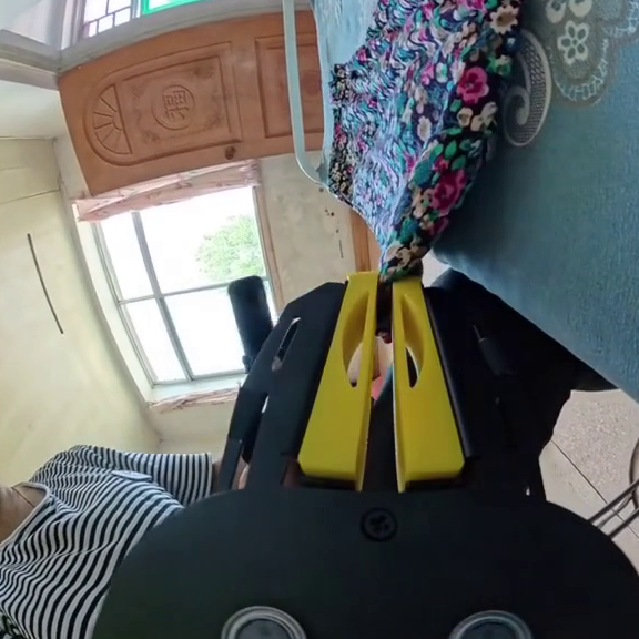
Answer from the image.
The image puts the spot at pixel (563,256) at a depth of 0.10 meters.
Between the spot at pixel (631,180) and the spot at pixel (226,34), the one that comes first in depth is the spot at pixel (631,180).
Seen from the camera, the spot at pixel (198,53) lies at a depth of 1.31 meters.
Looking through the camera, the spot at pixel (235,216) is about 2.84 meters away.
